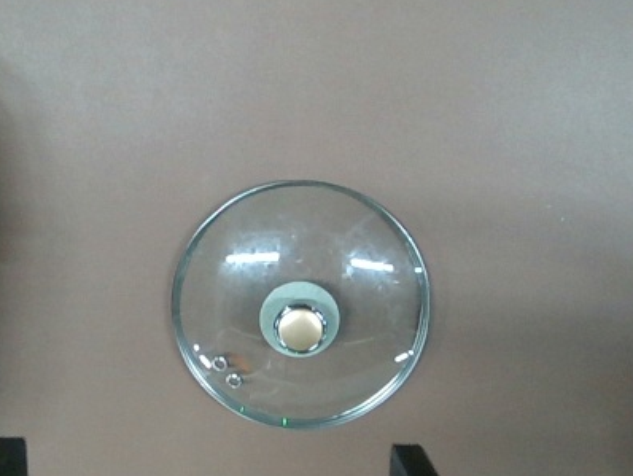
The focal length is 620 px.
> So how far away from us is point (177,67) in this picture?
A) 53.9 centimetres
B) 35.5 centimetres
A) 53.9 centimetres
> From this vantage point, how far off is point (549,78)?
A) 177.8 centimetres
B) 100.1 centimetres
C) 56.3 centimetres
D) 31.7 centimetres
C) 56.3 centimetres
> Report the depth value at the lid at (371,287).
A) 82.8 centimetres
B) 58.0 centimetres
B) 58.0 centimetres
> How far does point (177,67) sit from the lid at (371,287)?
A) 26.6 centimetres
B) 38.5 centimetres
A) 26.6 centimetres
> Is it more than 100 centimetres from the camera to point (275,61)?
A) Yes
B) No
B) No
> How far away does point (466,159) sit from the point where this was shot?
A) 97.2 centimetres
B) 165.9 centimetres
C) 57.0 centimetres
C) 57.0 centimetres
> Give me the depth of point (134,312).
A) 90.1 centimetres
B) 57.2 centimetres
B) 57.2 centimetres
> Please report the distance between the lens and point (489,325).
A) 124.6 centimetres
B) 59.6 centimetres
B) 59.6 centimetres
